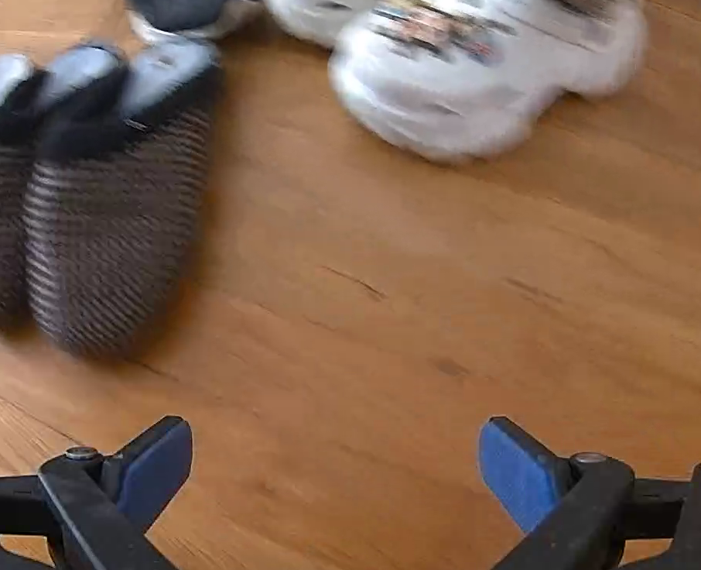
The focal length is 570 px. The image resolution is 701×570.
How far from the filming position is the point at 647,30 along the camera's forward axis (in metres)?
0.458

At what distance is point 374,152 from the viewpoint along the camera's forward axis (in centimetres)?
41.5

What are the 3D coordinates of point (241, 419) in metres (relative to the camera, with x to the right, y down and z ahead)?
(-0.068, 0.084, 0.345)

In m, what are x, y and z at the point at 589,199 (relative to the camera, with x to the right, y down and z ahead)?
(0.170, -0.061, 0.379)

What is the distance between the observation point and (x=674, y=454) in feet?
0.991

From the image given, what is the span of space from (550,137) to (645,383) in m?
0.196

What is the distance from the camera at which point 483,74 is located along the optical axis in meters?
0.346

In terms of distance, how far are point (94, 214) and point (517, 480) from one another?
32.0 cm

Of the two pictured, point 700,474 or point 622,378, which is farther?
point 622,378

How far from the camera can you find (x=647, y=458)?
0.996 feet

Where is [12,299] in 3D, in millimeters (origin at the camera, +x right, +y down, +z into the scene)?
(-249, 10, 368)

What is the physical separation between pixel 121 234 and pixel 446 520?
0.886ft

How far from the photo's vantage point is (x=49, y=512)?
0.076 m

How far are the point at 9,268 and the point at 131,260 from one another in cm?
10.2

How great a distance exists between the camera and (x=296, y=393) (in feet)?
1.145

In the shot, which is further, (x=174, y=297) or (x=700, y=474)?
(x=174, y=297)

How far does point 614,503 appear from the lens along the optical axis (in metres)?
0.075

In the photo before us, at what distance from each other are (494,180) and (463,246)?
0.059 metres

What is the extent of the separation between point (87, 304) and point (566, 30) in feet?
1.208

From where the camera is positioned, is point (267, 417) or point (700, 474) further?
point (267, 417)

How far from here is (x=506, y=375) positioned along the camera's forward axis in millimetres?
338
